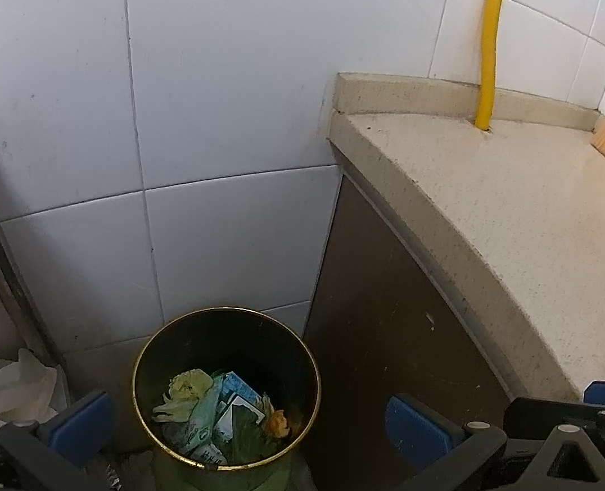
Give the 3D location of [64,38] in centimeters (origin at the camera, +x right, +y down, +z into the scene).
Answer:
(-18.4, -17.7, 27.1)

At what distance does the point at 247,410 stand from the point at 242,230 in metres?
0.241

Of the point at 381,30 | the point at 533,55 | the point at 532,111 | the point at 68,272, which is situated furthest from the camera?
the point at 532,111

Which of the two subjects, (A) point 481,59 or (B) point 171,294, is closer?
(A) point 481,59

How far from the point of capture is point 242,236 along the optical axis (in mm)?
497

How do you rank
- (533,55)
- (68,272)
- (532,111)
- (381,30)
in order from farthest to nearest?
1. (532,111)
2. (533,55)
3. (68,272)
4. (381,30)

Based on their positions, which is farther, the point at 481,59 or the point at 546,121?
the point at 546,121

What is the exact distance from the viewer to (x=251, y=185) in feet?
1.493

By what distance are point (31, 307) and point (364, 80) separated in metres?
0.436

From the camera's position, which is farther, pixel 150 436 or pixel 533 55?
pixel 533 55

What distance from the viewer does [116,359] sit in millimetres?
552

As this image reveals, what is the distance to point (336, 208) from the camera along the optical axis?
0.508 metres

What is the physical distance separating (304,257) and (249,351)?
0.158 meters

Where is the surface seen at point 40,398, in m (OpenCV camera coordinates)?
(-0.307, 0.175, 0.399)

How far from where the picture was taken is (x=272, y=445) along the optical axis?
0.525 meters

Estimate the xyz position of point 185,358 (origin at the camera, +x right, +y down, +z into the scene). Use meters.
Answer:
(-0.163, 0.157, 0.556)

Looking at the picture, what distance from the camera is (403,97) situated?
433 millimetres

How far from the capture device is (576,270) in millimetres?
291

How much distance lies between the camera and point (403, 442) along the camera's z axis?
0.121m

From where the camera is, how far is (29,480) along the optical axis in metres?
0.061

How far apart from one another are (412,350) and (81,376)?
1.556ft

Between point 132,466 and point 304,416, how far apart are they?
0.469 meters

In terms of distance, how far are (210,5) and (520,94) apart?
43.0 cm
